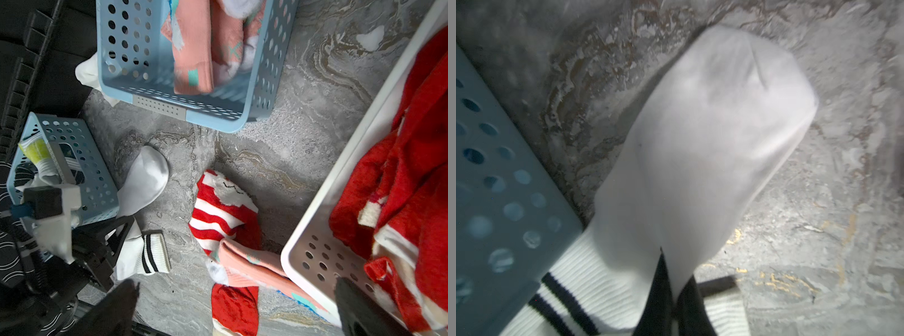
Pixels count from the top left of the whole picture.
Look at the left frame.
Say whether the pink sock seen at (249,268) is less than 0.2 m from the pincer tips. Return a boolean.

true

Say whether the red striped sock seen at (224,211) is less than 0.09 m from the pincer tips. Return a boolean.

false

